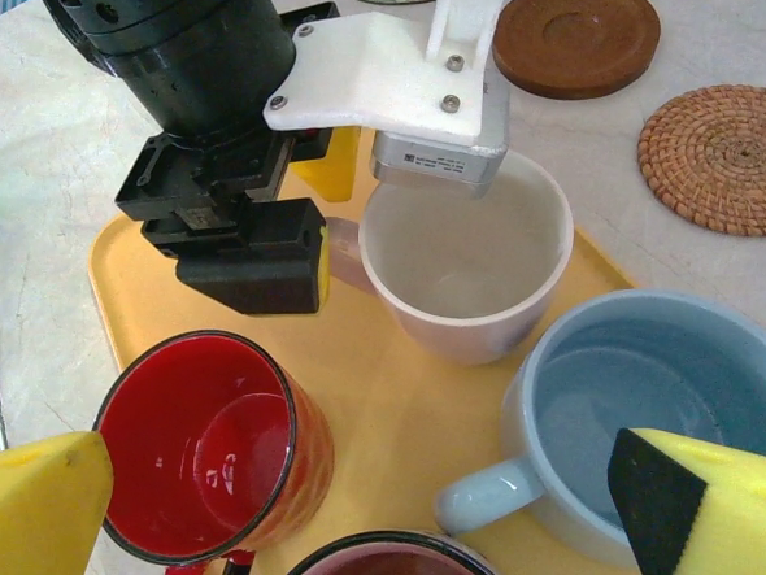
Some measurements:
The remaining forward travel before the fingers are even with the red cup located at 221,445 is 13.5cm.
The along-axis distance from the fingertips to the brown coaster located at 705,147 works out to 23.4cm.
The horizontal and vertical correction to target the brown coaster located at 705,147 is 20.8cm to the right and 0.3cm up.
The side offset from the fingertips to the red cup located at 221,445 works out to 7.3cm to the left.
